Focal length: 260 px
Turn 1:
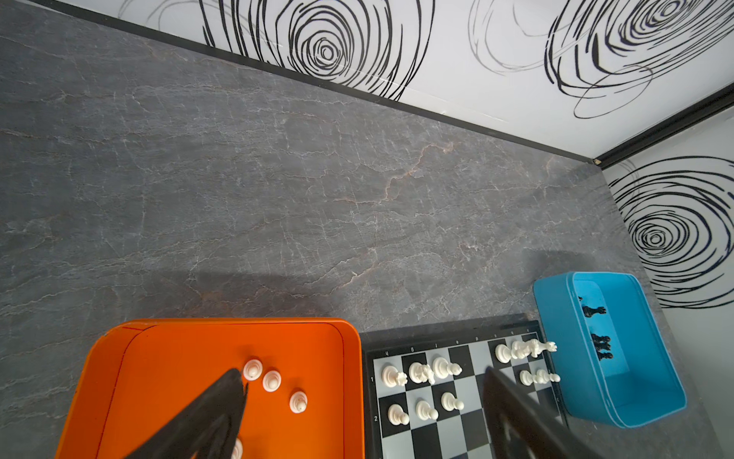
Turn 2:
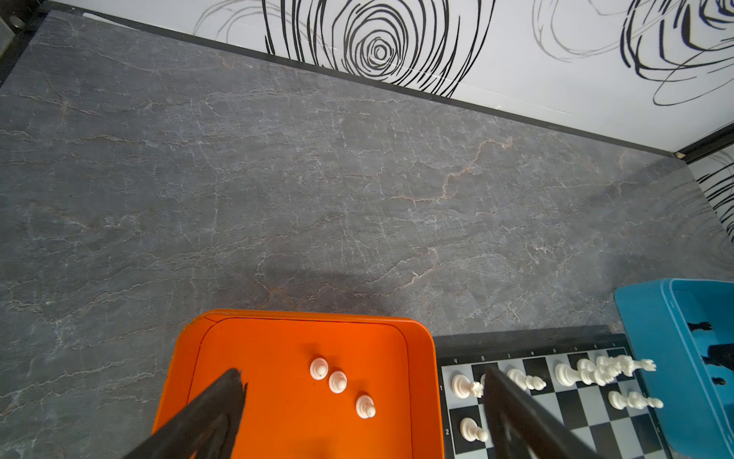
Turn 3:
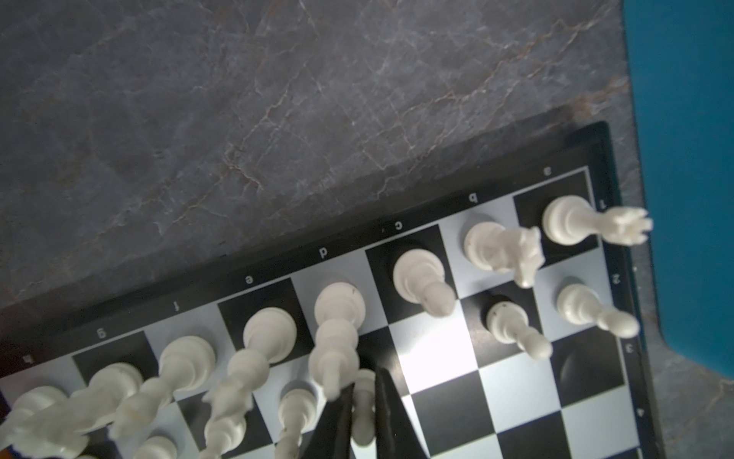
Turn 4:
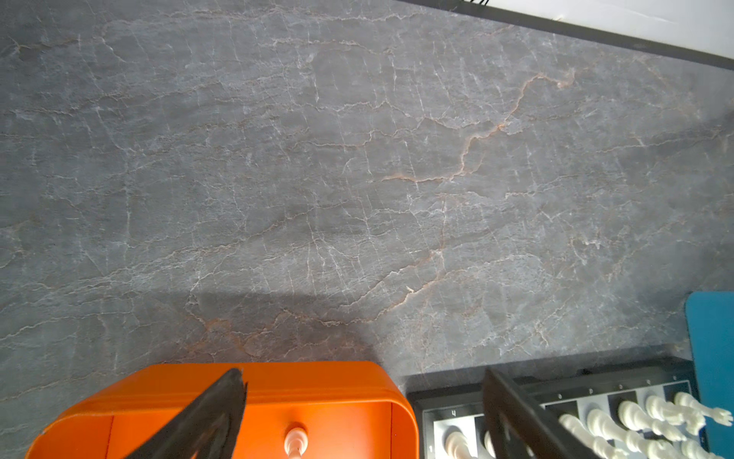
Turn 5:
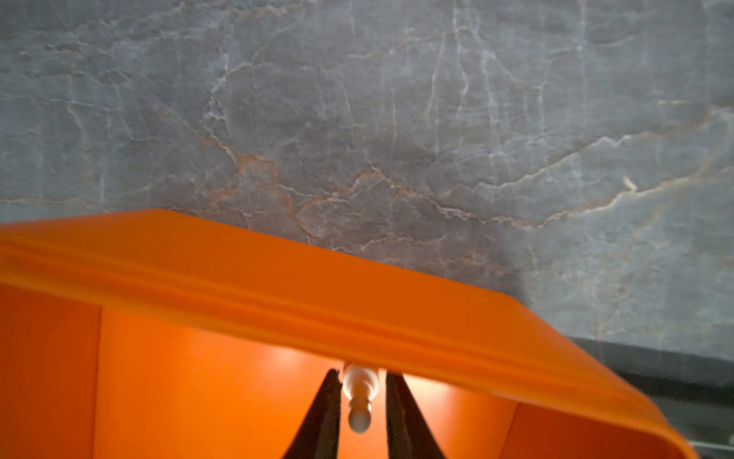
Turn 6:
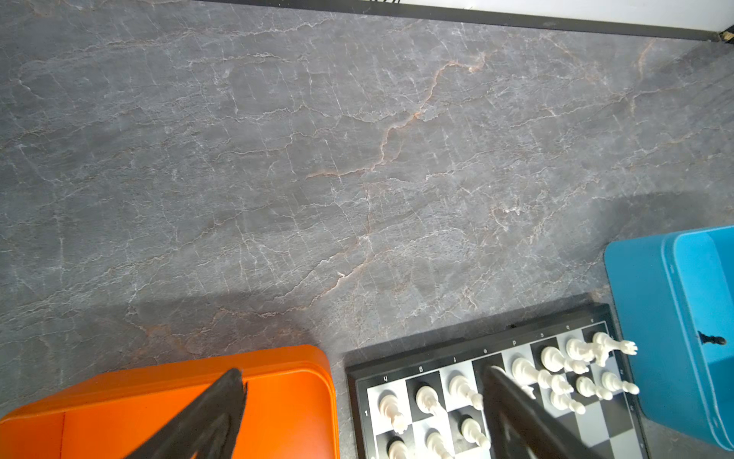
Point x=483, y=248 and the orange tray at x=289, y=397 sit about 8.7 inches from each other.
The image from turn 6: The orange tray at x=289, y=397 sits 8.1 inches from the camera.
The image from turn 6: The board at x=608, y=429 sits 9.5 inches from the camera.
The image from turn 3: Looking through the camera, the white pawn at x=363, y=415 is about 3.4 inches away.
